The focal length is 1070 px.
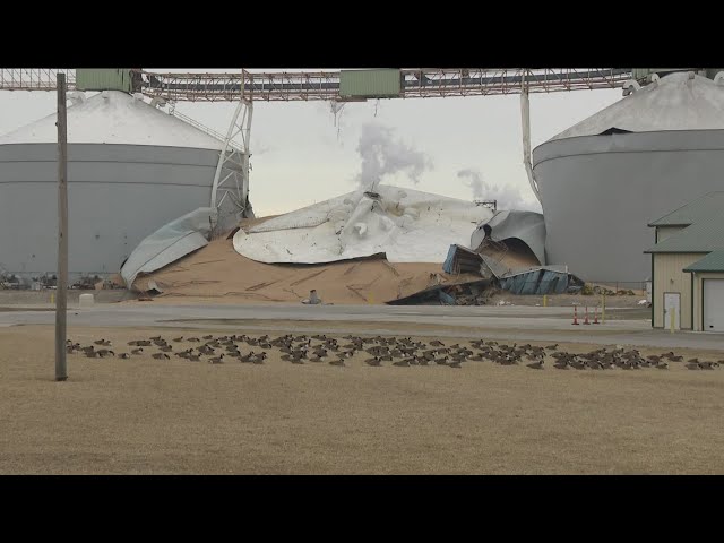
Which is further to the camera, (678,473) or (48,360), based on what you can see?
(48,360)

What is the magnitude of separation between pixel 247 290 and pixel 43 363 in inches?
1724

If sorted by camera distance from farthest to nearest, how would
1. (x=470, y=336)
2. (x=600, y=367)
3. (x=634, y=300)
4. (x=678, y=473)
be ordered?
(x=634, y=300) → (x=470, y=336) → (x=600, y=367) → (x=678, y=473)

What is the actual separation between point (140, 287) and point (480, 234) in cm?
2281

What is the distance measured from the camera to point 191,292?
6962 cm

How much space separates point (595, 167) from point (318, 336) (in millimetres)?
39492

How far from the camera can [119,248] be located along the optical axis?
79.8m

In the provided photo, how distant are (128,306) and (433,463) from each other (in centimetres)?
4949

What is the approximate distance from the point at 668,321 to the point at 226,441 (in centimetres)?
2909

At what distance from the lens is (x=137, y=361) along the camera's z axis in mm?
26672

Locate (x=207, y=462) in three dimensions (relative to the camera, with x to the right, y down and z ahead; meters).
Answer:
(-1.88, 2.33, 13.05)

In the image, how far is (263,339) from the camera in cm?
3281

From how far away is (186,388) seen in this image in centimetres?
2108

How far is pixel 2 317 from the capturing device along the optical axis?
157ft

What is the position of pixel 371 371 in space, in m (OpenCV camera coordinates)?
(0.22, 2.31, 24.66)

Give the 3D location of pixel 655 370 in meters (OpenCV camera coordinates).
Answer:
(6.99, 2.36, 25.47)

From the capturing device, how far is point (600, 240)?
2726 inches

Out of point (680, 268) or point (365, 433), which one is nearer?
point (365, 433)

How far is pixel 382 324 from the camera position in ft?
144

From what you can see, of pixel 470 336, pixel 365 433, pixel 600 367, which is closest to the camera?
pixel 365 433

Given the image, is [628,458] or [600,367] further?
[600,367]

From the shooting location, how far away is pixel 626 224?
68.2m

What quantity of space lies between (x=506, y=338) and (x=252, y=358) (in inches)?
421
